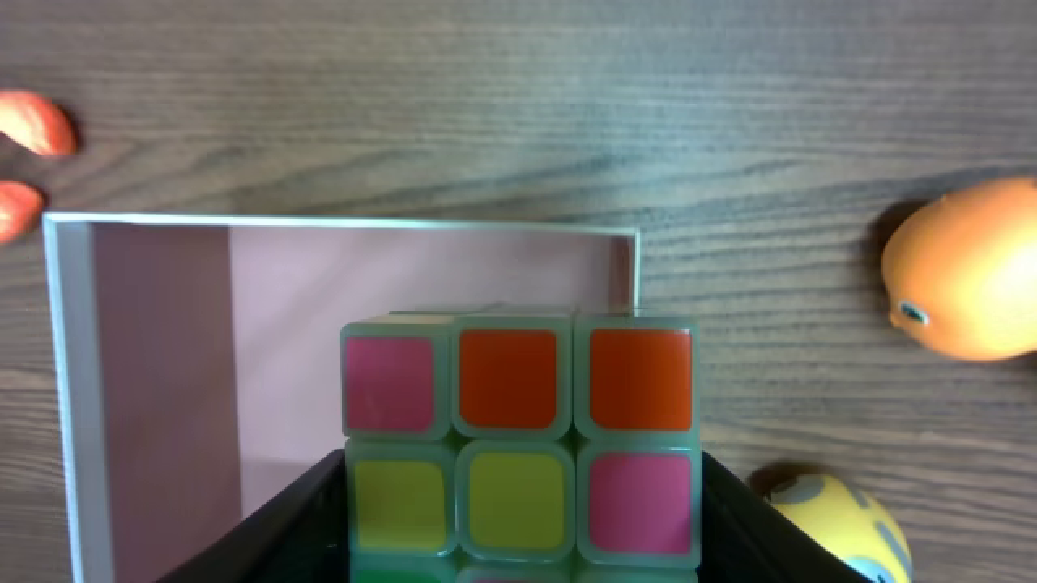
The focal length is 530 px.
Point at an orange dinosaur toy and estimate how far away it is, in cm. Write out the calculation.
Location: (960, 256)
Opposite edges: (959, 191), (959, 358)
Size in pixels = 358 − 191 = 167 px
Actual size ≈ 6.2 cm
Depth = focal length × actual size / size in pixels = 530 × 6.2 / 167 = 19.7 cm
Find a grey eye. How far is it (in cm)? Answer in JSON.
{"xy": [916, 314], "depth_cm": 19.7}
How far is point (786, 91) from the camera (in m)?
0.226
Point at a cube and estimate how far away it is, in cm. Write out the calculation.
Location: (516, 475)
Opposite edges: (457, 501), (574, 501)
Size in pixels = 574 − 457 = 117 px
Actual size ≈ 1.8 cm
Depth = focal length × actual size / size in pixels = 530 × 1.8 / 117 = 8.2 cm
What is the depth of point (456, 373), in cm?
8.1
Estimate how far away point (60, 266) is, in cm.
17.3
